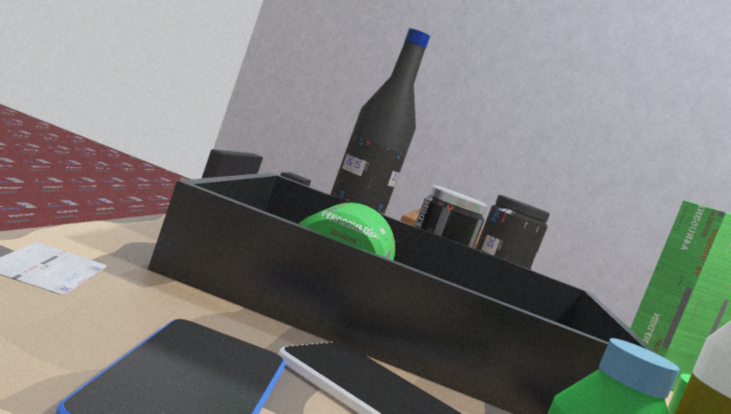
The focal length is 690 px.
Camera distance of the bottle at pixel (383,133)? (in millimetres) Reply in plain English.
The distance from the camera to the bottle at pixel (383,133) is 861 millimeters.
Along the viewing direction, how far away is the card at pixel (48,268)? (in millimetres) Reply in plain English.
The camera sees the card at pixel (48,268) at a depth of 469 millimeters.
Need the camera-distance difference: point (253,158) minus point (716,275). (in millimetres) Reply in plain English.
Seen from the camera, point (253,158) lies further off than point (716,275) by about 1913 millimeters.
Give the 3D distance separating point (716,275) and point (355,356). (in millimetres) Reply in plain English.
The Euclidean distance from point (716,275) to point (355,356) measures 500 millimeters.
